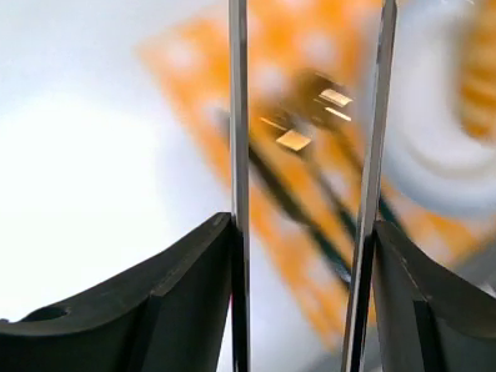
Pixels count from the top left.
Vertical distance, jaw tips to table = 25.2 cm
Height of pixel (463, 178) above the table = 1.9 cm
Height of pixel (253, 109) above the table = 0.0 cm
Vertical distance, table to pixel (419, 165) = 2.6 cm
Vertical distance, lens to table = 39.6 cm
